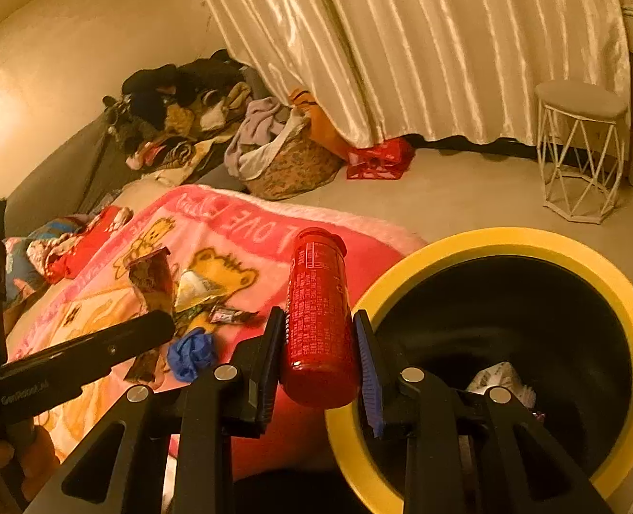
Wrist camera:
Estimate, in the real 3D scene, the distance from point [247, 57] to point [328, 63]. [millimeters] Around 714 mm, point to point.
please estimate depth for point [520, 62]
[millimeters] I'd estimate 726 mm.
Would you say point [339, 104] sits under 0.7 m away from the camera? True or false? False.
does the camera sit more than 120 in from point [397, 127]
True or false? False.
